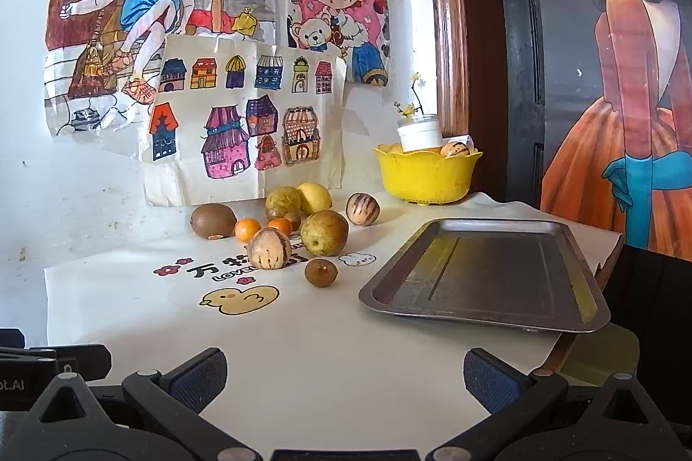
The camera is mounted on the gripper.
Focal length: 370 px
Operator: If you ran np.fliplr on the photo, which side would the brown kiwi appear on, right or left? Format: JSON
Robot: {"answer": "right"}
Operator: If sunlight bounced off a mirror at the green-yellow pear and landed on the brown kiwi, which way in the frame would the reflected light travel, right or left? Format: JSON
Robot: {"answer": "left"}
